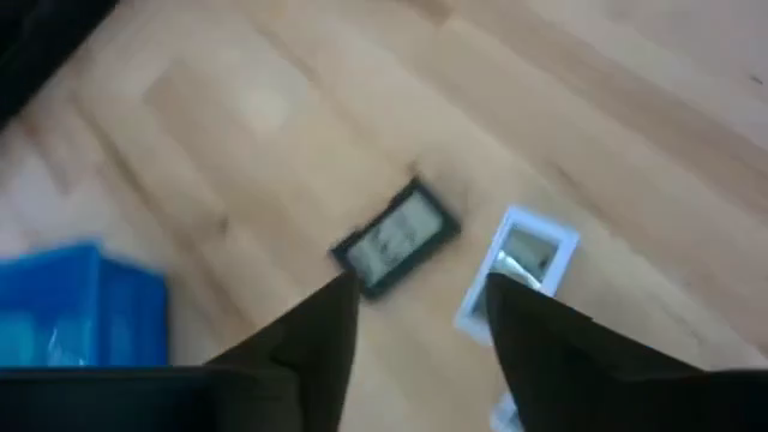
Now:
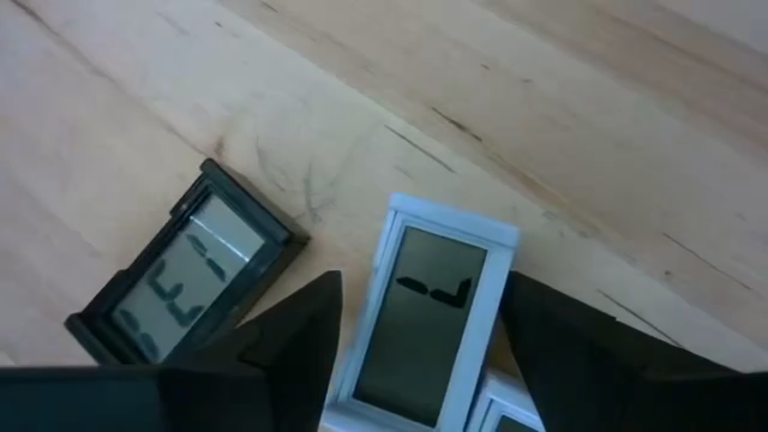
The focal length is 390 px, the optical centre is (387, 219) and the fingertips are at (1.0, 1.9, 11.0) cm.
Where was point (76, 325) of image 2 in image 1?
[330, 255]
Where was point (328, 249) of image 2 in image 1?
[471, 233]
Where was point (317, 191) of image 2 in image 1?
[470, 199]
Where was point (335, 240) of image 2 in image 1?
[476, 229]
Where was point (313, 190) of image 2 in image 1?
[469, 198]
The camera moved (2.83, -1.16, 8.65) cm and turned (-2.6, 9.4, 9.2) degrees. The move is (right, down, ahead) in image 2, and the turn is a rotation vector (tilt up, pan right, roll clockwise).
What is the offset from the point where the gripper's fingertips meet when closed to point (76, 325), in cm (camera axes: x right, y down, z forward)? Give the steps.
Match in image 1: (330, 255)
Lens distortion: small
With the camera's turn undone = (330, 255) rotated by (2.6, -9.4, -9.2) degrees = (268, 252)
Parallax in x = 268 - 76 = 192 px
Pixels from centre = 268 - 387 = -119 px
Depth = (focal length × move right - pixels from centre × move ahead) / parallax = (390 × 2.83 - (-119) × 8.65) / 192 = (1103.7 - (-1029.35)) / 192 = 2133.05 / 192 = 11.1 cm
Right of the camera ≈ -9.0 cm
Down from the camera ≈ 3.1 cm
Offset = (right, down, depth) - fingertips = (-9.0, 3.1, 11.1) - (1.0, 1.9, 11.0) = (-10.0, 1.2, 0.1) cm
Is that point where the fingertips would close? no
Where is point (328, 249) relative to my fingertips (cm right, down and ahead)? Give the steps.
Match in image 1: (471, 233)
Lens distortion: small
With the camera's turn undone = (471, 233) rotated by (2.6, -9.4, -9.2) degrees = (406, 207)
Parallax in x = 406 - 328 = 78 px
Pixels from centre = 406 - 387 = 19 px
Depth = (focal length × move right - pixels from centre × move ahead) / parallax = (390 × 2.83 - 19 × 8.65) / 78 = (1103.7 - 164.35) / 78 = 939.35 / 78 = 12.0 cm
Right of the camera = (x - centre x) × depth / focal length = (328 - 387) × 12.0 / 390 = -1.8 cm
Down from the camera = (y - centre y) × depth / focal length = (249 - 219) × 12.0 / 390 = 0.9 cm
Offset = (right, down, depth) - fingertips = (-1.8, 0.9, 12.0) - (1.0, 1.9, 11.0) = (-2.8, -1.0, 1.0) cm
Is that point where the fingertips would close? maybe
